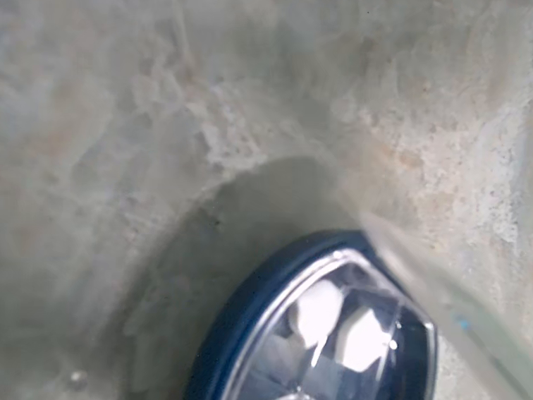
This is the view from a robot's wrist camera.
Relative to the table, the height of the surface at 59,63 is 0.0cm.
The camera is 7.7cm above the table.
